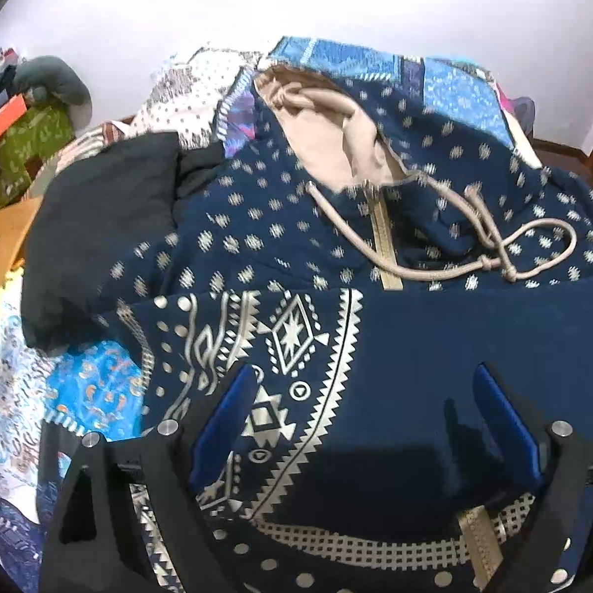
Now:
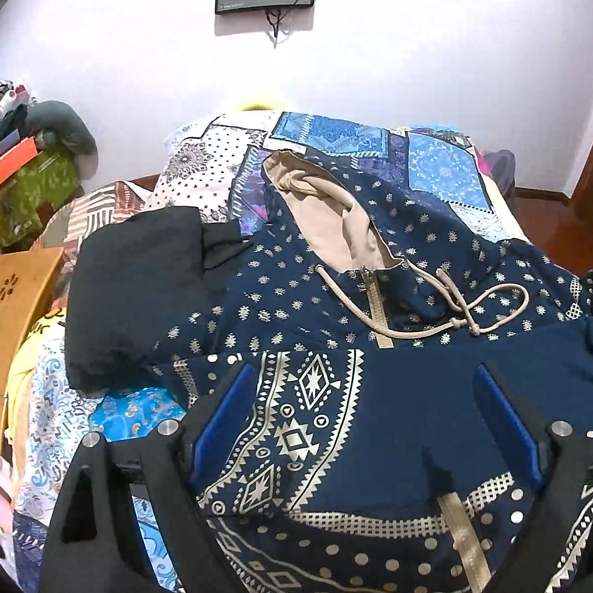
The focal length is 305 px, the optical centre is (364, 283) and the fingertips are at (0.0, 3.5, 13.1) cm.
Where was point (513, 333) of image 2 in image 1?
[557, 282]
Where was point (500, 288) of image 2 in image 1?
[541, 224]
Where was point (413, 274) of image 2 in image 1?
[433, 193]
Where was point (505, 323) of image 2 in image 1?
[547, 268]
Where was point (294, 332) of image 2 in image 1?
[269, 266]
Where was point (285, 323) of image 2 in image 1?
[259, 254]
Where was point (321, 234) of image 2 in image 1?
[316, 148]
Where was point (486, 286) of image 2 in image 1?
[524, 220]
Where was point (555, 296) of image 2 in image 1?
out of view
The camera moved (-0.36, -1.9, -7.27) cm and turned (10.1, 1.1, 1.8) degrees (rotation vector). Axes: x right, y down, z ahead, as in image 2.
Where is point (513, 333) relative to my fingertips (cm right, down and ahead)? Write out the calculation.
In image 1: (557, 282)
Lens distortion: too large to triangulate
Depth: about 27.0 cm
Right of the camera: about 14.7 cm
Down from the camera: about 4.9 cm
Offset = (right, down, depth) - fingertips = (14.7, 4.9, 27.0) - (0.0, 3.5, 13.1) = (14.7, 1.4, 13.9) cm
If I closed now, would that point be between the fingertips? no
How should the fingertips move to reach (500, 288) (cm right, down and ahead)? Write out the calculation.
In image 1: (541, 224)
Lens distortion: too large to triangulate
Depth: about 29.9 cm
Right of the camera: about 14.4 cm
Down from the camera: about 0.5 cm
Offset = (right, down, depth) - fingertips = (14.4, 0.5, 29.9) - (0.0, 3.5, 13.1) = (14.4, -3.0, 16.8) cm
If I closed now, would that point be between the fingertips? no
